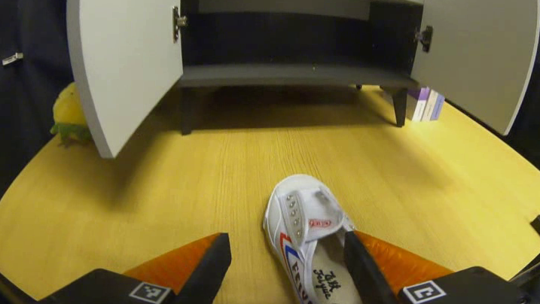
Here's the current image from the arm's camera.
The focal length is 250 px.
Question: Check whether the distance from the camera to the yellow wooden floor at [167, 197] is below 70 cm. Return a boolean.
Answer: True

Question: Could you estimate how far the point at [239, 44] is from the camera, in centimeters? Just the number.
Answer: 57.4

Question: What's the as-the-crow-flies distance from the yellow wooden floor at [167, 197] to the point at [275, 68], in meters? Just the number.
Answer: 0.314

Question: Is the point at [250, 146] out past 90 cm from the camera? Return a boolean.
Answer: False

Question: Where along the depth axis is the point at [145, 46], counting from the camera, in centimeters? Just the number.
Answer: 22.7

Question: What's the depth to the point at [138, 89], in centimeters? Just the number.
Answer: 22.9

